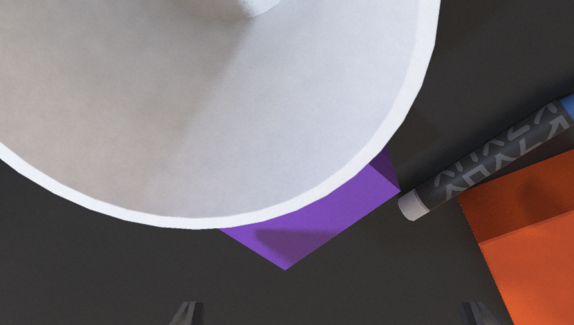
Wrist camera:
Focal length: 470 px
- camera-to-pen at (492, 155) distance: 17.1cm
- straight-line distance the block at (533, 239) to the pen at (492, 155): 3.4cm
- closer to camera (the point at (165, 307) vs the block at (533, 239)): the block at (533, 239)
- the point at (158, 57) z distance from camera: 12.3cm
